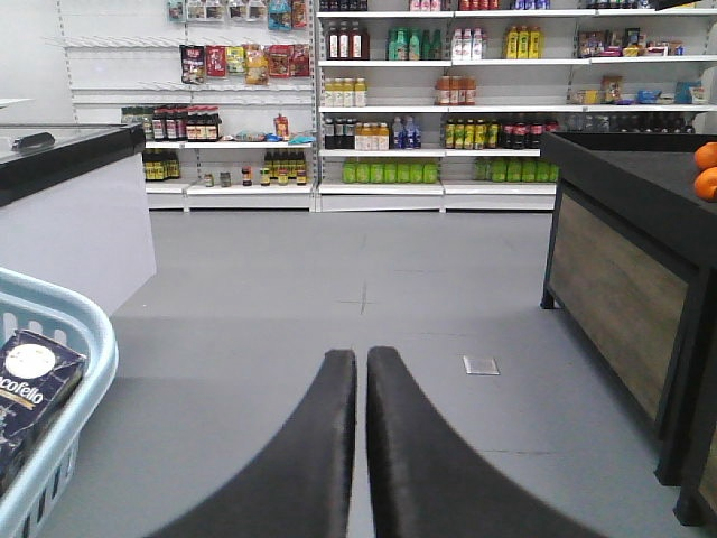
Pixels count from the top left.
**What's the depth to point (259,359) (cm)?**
About 202 centimeters

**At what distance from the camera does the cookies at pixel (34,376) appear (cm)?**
About 29 centimeters

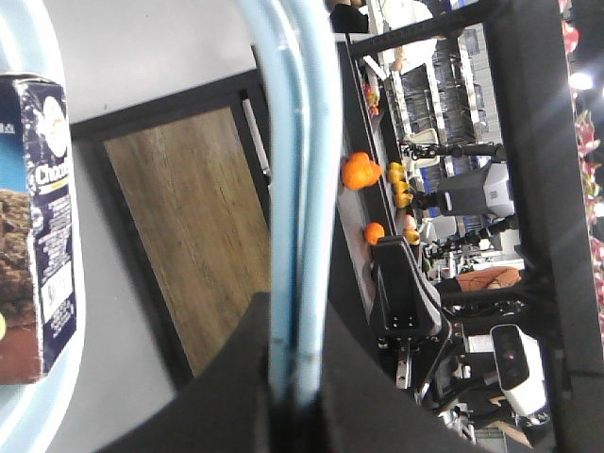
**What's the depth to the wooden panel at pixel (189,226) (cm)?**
About 124 centimeters

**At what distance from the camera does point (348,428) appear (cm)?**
About 6 centimeters

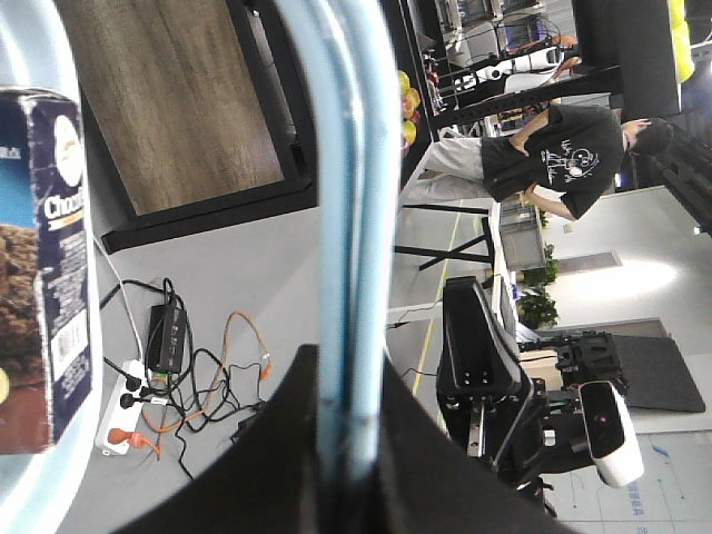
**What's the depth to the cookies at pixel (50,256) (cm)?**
About 21 centimeters

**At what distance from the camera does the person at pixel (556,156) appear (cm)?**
About 276 centimeters

